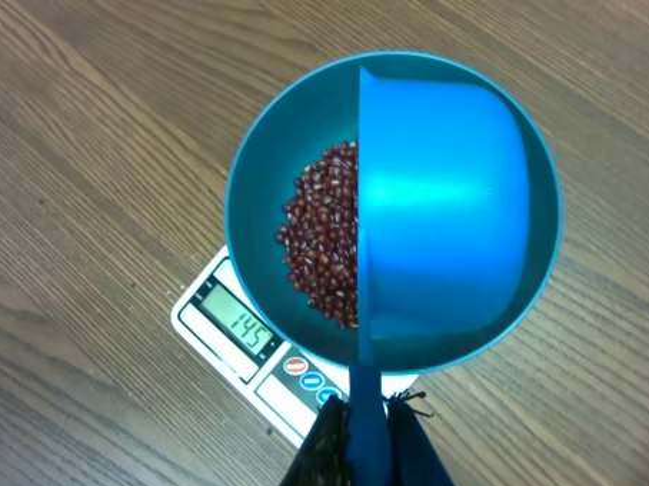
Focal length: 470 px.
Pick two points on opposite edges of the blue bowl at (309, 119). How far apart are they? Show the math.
Physical size ~ 16.5 cm
Edge pixels: (394, 52), (394, 372)
Size in the image = 372 - 52 = 320 px
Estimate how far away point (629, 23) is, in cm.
36.0
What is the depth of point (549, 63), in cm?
35.5
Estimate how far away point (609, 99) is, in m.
0.348
